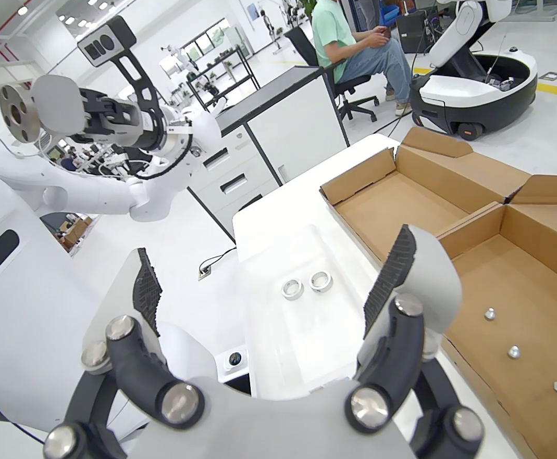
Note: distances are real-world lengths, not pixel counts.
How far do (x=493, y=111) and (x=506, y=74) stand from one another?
0.31 metres

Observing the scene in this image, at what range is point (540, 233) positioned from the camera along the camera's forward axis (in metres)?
0.35

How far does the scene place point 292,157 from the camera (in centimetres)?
112.2

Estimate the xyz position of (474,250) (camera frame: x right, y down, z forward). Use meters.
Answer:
(0.347, 0.037, 0.432)

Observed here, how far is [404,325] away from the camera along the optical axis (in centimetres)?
7.5

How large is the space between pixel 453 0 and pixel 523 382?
5.410 feet

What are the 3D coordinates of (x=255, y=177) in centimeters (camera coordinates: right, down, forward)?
(-11.7, -23.0, 112.8)

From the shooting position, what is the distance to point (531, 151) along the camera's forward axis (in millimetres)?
1322

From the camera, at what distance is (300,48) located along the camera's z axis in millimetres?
2207

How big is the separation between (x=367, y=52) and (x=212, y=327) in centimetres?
237.6

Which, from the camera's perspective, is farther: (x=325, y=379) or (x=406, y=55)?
(x=406, y=55)

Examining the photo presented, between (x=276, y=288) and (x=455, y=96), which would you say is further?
(x=455, y=96)

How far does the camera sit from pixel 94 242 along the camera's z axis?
3861 millimetres

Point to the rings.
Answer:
(293, 288)

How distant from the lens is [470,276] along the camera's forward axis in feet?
1.32

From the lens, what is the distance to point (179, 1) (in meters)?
4.58

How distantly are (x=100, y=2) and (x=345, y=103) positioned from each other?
5297 mm

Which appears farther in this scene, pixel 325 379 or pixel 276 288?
pixel 276 288
